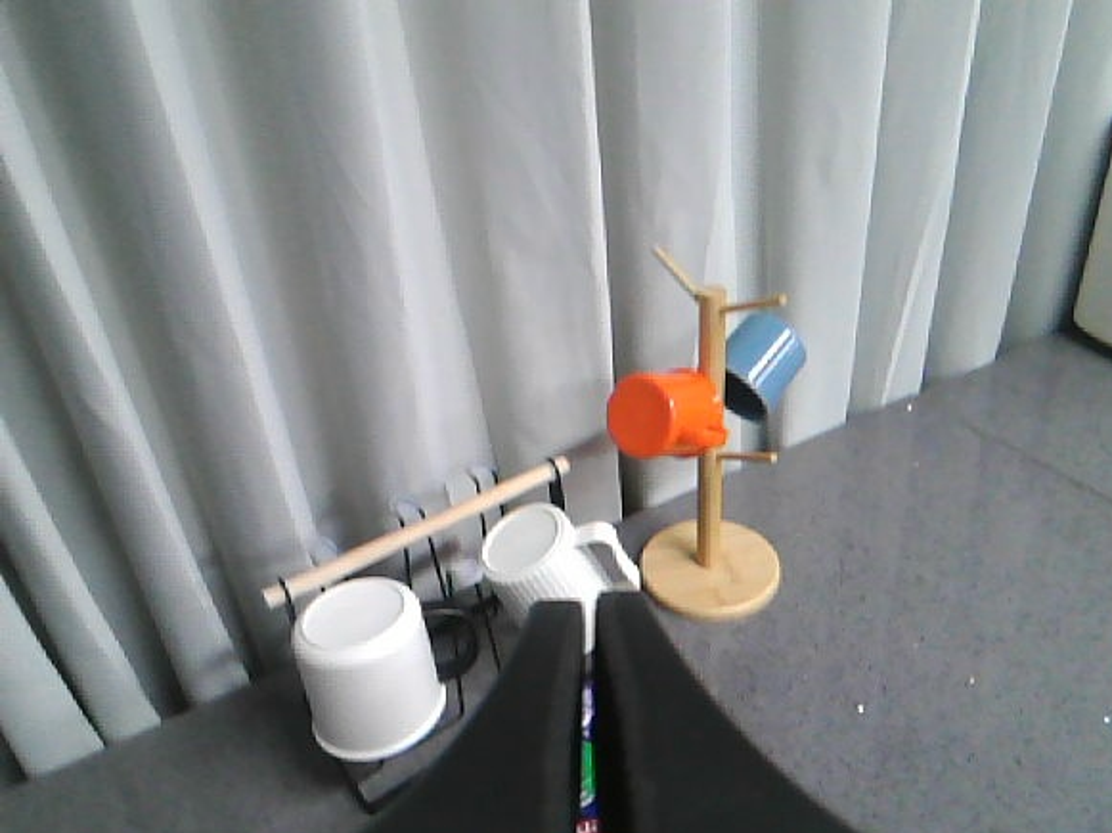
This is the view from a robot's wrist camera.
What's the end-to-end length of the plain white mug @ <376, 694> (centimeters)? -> 12.2 cm end to end.
